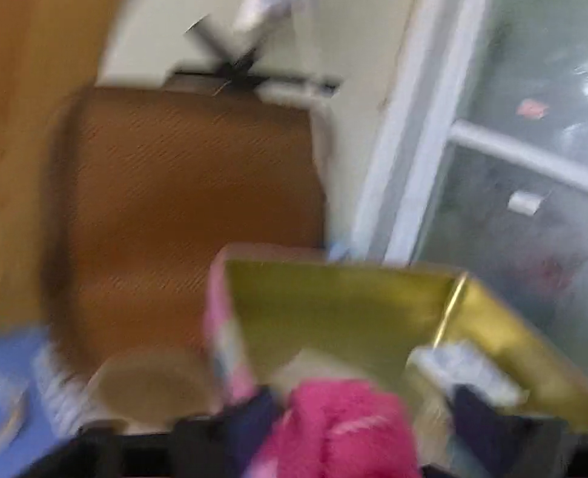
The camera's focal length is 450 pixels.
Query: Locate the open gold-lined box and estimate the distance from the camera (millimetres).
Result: [360, 309], 485 mm
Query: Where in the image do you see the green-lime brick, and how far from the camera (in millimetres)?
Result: no green-lime brick visible
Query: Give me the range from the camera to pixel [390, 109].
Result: 628 mm
